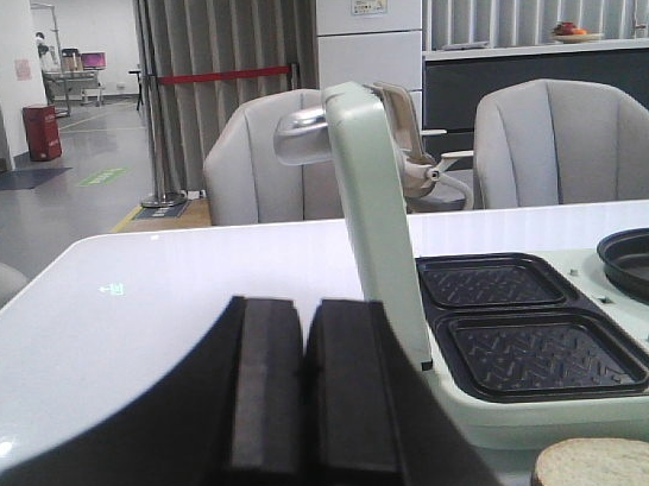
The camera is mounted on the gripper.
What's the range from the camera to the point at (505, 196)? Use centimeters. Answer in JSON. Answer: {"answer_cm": 132.8}
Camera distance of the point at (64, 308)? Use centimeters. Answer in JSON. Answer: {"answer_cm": 66.8}
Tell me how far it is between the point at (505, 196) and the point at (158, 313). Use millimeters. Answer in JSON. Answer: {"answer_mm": 922}
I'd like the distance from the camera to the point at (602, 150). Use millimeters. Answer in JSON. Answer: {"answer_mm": 1371}
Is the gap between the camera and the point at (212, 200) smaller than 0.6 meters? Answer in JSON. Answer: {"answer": false}
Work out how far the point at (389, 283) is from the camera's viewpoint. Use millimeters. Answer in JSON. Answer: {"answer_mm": 333}
